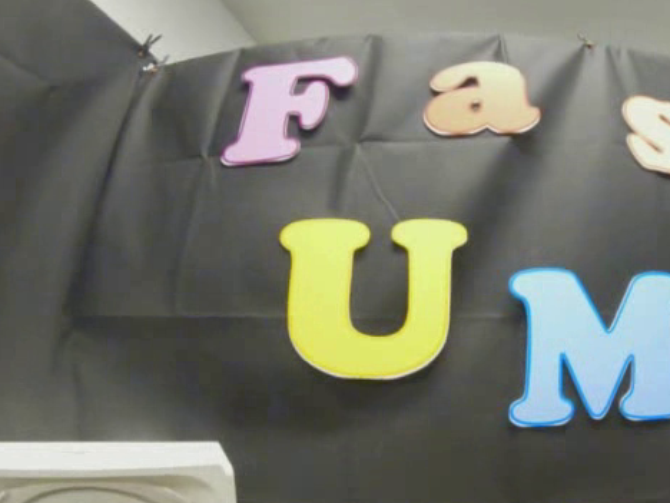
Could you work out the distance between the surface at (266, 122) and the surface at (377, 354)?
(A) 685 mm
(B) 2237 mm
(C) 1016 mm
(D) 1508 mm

A

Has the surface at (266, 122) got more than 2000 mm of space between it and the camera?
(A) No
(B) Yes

A

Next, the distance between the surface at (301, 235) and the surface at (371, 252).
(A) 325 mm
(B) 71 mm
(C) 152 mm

C

